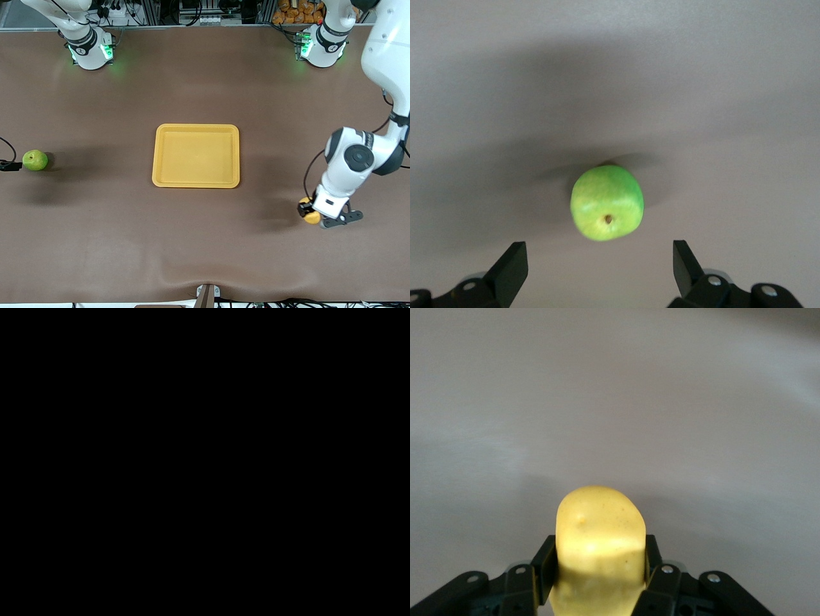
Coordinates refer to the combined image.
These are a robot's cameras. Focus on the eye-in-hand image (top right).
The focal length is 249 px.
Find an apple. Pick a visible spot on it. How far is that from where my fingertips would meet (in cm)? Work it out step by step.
Where the fingertips would meet: pixel (600, 245), depth: about 16.4 cm
Apple: pixel (606, 203), depth: about 25.7 cm
Forward = object depth - fingertip depth = 25.7 - 16.4 = 9.3 cm
Right of the fingertips: about 0.1 cm
Down from the fingertips: about -1.0 cm
Total distance = sqrt(forward^2 + right^2 + down^2) = sqrt(9.3^2 + 0.1^2 + (-1.0)^2) = 9.4 cm
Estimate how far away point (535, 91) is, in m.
0.27
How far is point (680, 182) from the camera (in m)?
0.32
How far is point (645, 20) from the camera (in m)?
0.24
